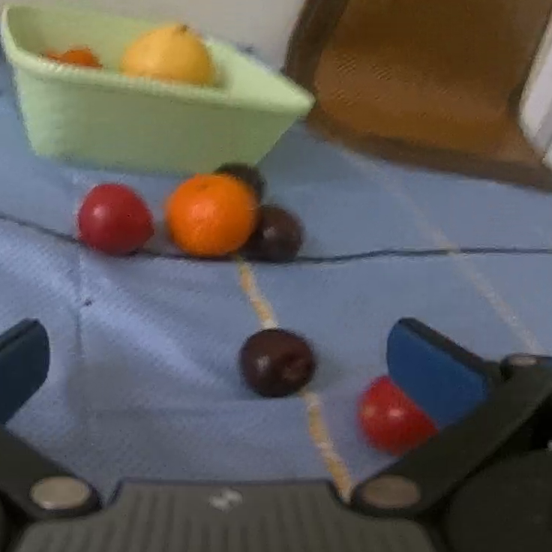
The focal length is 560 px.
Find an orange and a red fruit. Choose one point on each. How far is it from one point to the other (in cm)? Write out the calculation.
Orange: pixel (209, 210), depth ≈ 23.0 cm
Red fruit: pixel (113, 217), depth ≈ 21.3 cm
Difference across the image ≈ 3.7 cm
Depth difference = 23.0 - 21.3 = 1.7 cm
Total distance = sqrt(difference across the image^2 + depth difference^2) = sqrt(3.7^2 + 1.7^2) = 4.1 cm
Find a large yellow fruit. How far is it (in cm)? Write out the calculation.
Location: (172, 54)
Edges: (128, 46), (210, 58)
Size in the image = sqrt((210 - 128)^2 + (58 - 46)^2) = 83 px
True size ≈ 5.6 cm
Distance from the camera = focal length * true size / size in the image = 560 * 5.6 / 83 = 37.8 cm
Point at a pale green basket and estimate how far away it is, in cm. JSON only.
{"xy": [105, 118], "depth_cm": 25.8}
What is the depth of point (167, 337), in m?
0.190
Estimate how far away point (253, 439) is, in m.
0.162
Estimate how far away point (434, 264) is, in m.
0.303
